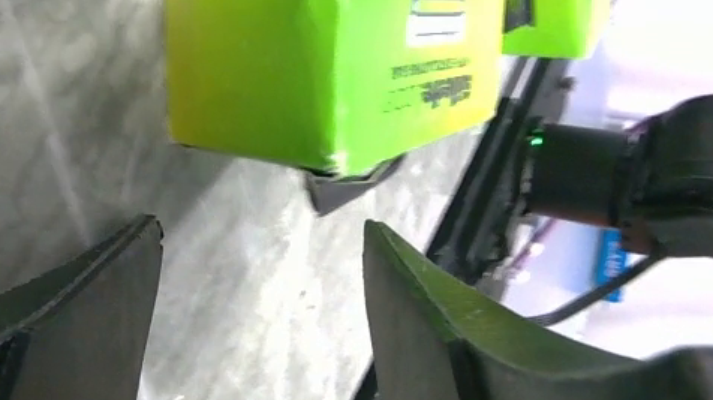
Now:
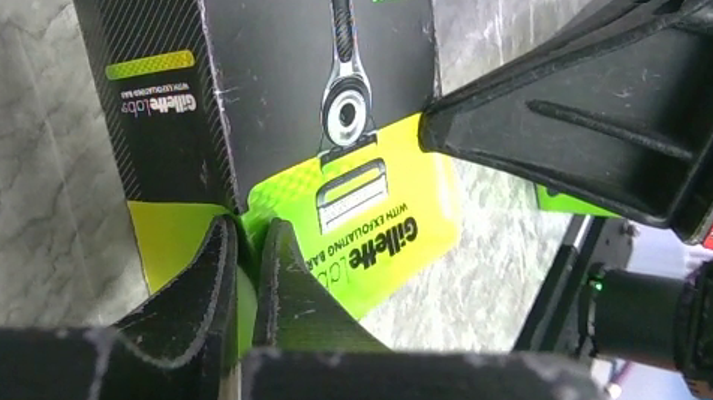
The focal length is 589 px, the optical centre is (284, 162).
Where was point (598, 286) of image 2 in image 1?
[536, 141]
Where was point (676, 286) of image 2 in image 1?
[617, 139]
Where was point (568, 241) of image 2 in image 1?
[507, 94]
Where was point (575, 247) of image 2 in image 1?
[514, 100]
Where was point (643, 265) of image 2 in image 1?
[570, 124]
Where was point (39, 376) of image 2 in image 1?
on the gripper
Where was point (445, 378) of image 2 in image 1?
on the gripper
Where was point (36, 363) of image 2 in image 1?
on the gripper
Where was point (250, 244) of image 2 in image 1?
on the gripper
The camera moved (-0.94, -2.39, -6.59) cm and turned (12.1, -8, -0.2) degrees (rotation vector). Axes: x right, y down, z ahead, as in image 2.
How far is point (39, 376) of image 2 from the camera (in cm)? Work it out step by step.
Same point in image 1: it moves with the camera, so can't triangulate
Estimated depth ≈ 3.2 cm
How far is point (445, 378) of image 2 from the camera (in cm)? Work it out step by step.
Same point in image 1: it moves with the camera, so can't triangulate
Estimated depth ≈ 3.2 cm
